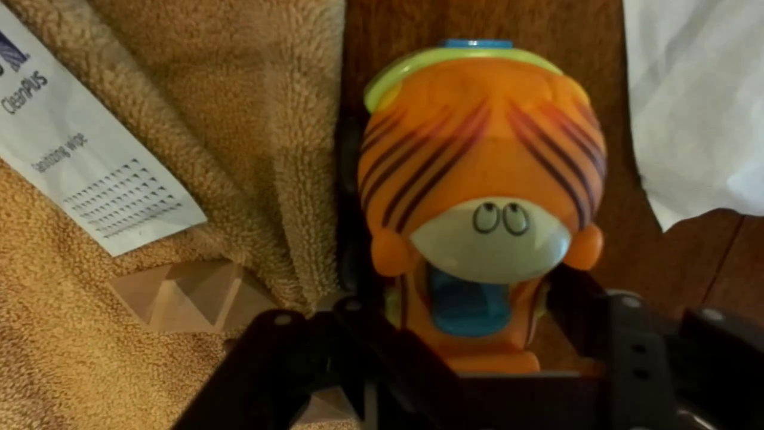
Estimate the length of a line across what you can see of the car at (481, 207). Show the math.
Actual size ≈ 6.7 cm
Endpoints: (361, 205), (597, 209)
Size in pixels = √((597 - 361)² + (209 - 205)²) = 236 px
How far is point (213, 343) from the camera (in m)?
0.20
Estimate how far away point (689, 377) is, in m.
0.12
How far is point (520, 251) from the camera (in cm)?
11.6
